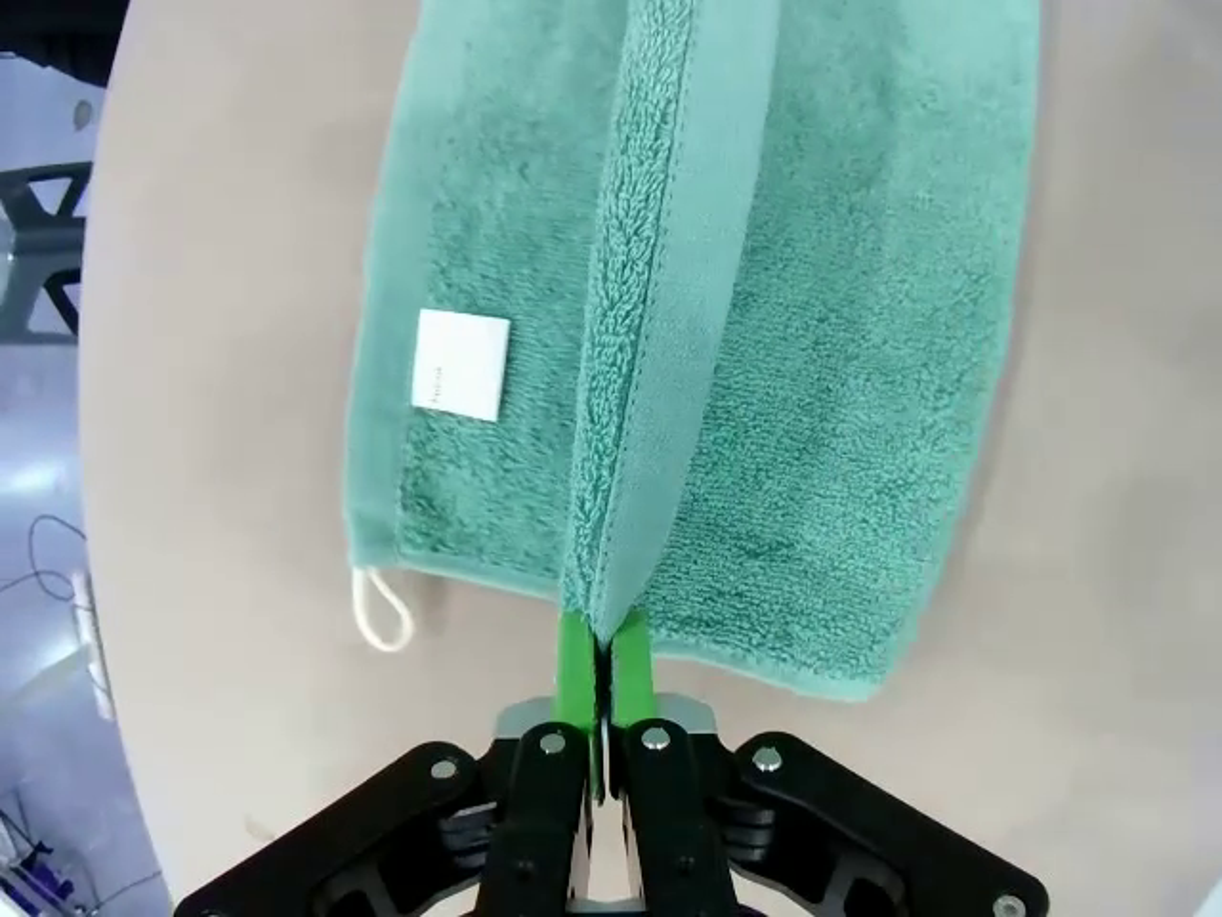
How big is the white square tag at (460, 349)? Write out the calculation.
True size ≈ 3.0 cm
Endpoints: (453, 413), (465, 315)
Size in pixels = √((465 − 453)² + (413 − 315)²) = 99 px
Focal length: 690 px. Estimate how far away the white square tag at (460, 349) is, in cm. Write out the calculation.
Distance = focal length × true size / size in pixels = 690 × 3.0 / 99 = 20.9 cm
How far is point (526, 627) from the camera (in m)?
0.226
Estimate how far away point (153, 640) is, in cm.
27.1
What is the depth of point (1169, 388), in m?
0.167
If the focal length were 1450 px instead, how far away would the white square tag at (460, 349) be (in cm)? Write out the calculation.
Distance = focal length × true size / size in pixels = 1450 × 3.0 / 99 = 43.9 cm
